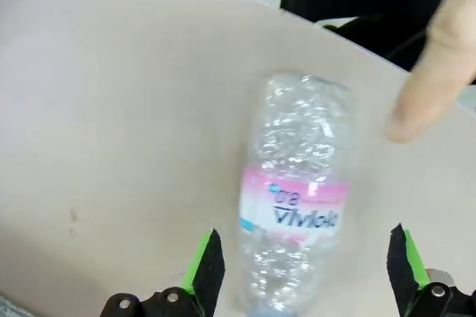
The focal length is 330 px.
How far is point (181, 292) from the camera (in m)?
0.10
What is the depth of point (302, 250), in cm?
17.1
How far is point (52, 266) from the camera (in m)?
0.18
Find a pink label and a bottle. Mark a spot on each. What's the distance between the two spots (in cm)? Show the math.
Pink label: at (299, 211), depth ≈ 16.3 cm
Bottle: at (293, 184), depth ≈ 16.4 cm
Gap across the image ≈ 1.4 cm
Depth gap = 16.4 − 16.3 = 0.1 cm
Total distance = √(gap across the image² + depth gap²) = √(1.4² + 0.1²) = 1.4 cm
